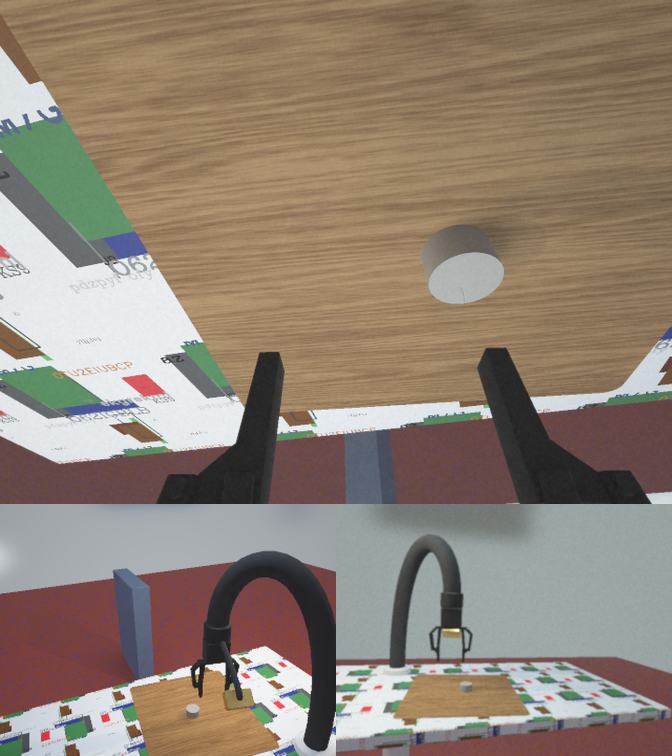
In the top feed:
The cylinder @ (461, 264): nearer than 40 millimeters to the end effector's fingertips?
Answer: No.
